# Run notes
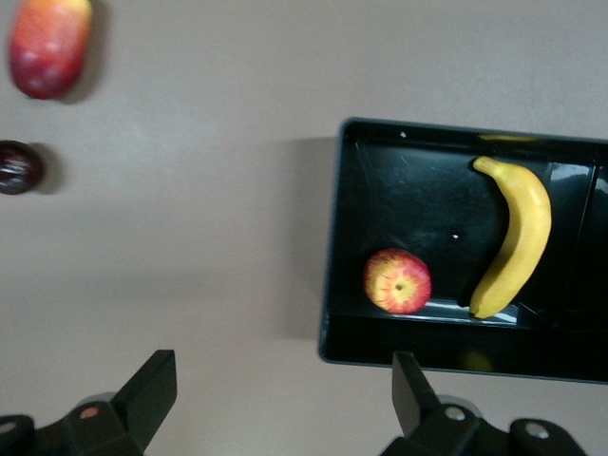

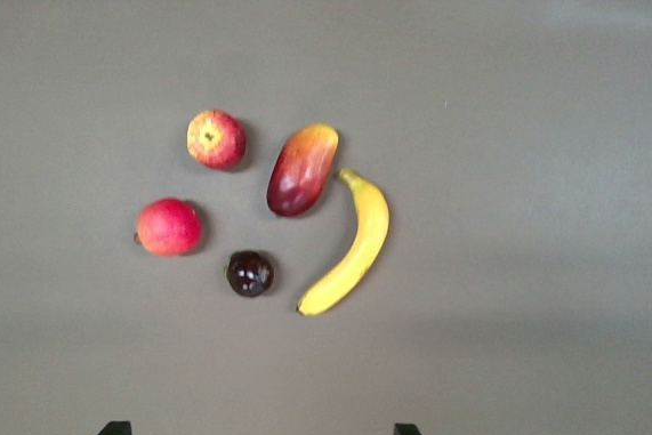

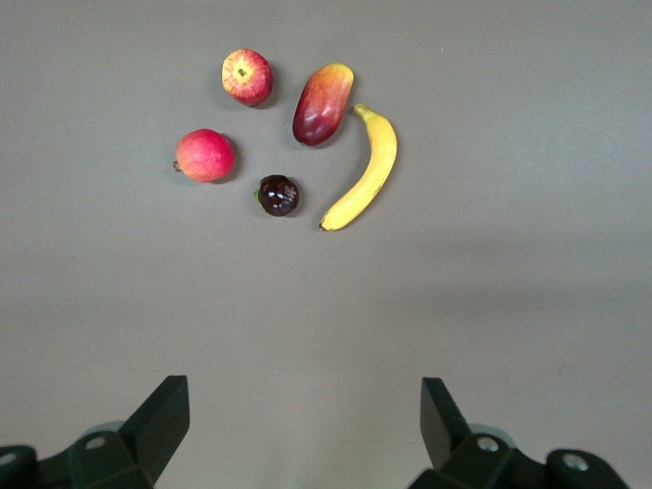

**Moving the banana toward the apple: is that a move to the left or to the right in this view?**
left

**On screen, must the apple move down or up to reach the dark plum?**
down

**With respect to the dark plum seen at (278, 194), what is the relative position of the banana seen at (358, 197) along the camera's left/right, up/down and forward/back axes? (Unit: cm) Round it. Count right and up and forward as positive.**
12, 0, 1

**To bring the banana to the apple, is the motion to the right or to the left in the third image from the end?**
left

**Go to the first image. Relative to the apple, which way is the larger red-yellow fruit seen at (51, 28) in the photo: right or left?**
left

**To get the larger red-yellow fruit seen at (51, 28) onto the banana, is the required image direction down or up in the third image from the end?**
down

